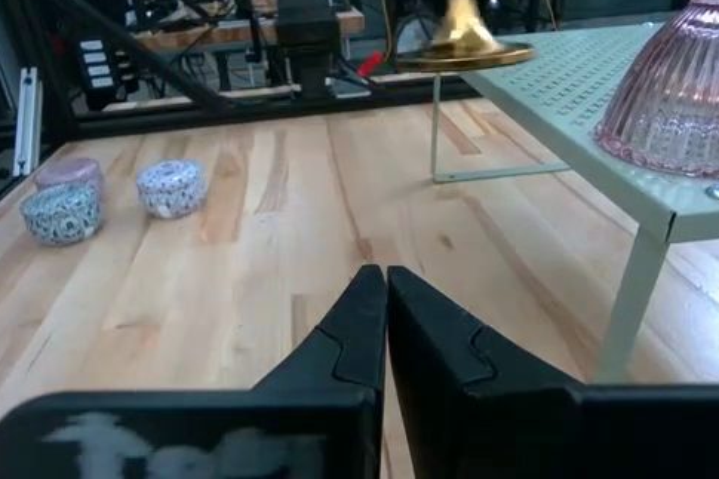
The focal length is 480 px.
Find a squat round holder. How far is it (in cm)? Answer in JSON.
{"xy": [169, 183], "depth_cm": 44.3}
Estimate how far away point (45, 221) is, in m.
0.411
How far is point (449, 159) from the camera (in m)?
0.539
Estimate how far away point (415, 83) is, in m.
0.757
